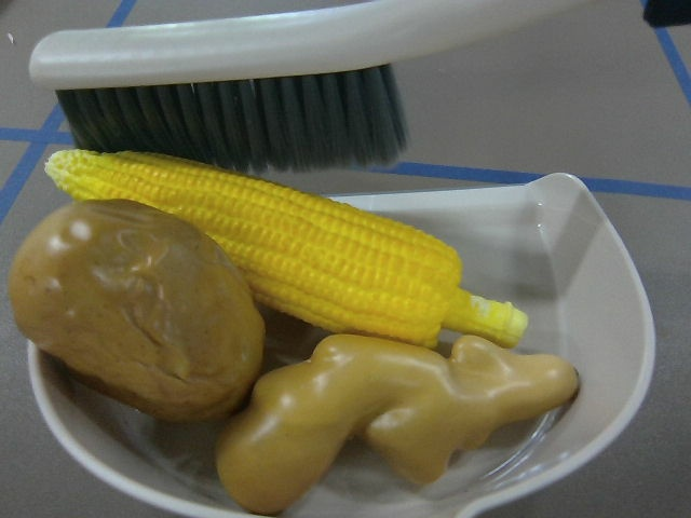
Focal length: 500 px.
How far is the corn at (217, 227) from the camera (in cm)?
19.8
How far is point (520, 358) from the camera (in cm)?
18.4
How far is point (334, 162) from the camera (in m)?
0.211
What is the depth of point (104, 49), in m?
0.174
